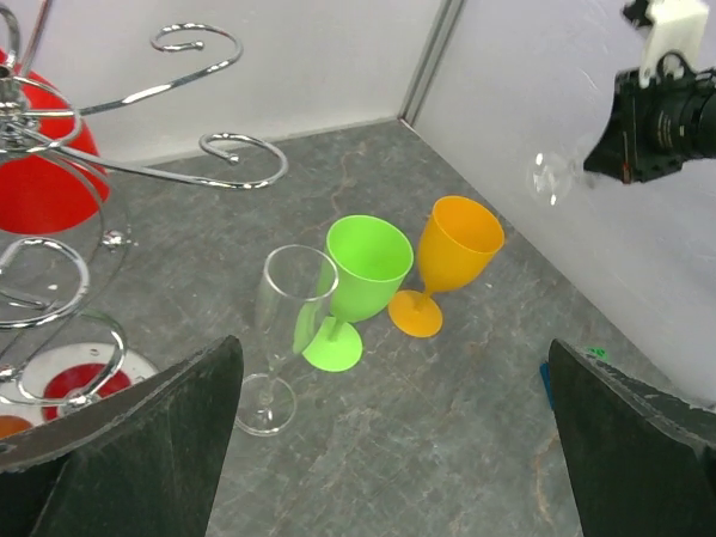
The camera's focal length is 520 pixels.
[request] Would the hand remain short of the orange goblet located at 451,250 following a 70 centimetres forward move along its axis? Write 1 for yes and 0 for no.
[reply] 0
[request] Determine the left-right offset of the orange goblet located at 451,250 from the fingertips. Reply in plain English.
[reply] Probably 5.2 centimetres to the right.
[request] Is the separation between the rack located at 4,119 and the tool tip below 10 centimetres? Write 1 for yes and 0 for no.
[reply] 0
